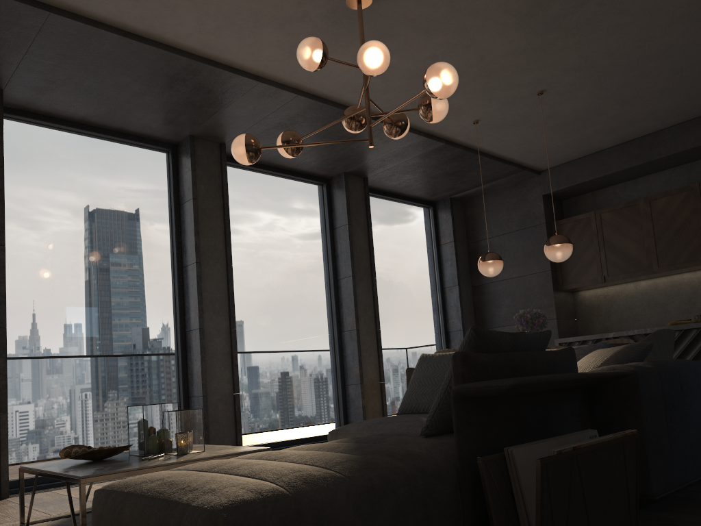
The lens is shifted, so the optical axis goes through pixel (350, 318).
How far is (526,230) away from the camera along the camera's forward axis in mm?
7668

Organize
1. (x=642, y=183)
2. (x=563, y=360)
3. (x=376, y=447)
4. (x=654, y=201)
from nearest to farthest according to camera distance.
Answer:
(x=376, y=447), (x=563, y=360), (x=654, y=201), (x=642, y=183)

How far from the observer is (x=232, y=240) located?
20.0ft

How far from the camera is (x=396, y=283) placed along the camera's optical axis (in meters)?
7.67

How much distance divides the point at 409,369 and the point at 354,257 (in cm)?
278

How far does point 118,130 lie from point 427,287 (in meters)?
4.28

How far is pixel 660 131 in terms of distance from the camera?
648 cm

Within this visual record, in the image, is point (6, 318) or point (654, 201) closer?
point (6, 318)

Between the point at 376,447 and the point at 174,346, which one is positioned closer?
the point at 376,447

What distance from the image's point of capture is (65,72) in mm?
4386

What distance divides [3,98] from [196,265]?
193 centimetres

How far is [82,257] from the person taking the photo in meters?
5.08

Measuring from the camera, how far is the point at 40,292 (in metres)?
4.82

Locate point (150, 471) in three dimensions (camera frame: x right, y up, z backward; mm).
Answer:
(-866, -664, -2624)

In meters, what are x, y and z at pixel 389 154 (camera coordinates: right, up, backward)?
(0.42, 1.75, -6.46)

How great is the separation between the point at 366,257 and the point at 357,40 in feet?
9.60

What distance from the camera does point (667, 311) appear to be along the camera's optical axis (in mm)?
6862

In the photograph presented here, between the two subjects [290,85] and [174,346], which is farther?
[174,346]

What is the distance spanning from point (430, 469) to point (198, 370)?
382cm

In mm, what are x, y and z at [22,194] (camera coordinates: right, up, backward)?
(-2621, 994, -4837)

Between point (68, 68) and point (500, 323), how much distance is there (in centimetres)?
568

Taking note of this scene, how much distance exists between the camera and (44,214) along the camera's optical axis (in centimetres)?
493

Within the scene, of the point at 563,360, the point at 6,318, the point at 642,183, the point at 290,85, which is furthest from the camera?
the point at 642,183
